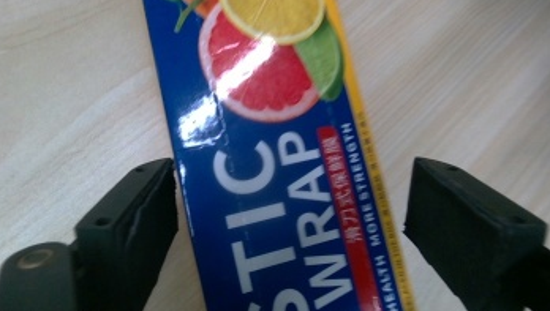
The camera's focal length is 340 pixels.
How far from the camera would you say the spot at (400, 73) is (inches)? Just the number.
6.4
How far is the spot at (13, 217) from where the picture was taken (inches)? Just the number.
4.3
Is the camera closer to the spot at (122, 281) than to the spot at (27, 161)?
yep
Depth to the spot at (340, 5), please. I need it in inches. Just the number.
6.3
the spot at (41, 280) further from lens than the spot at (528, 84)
nope
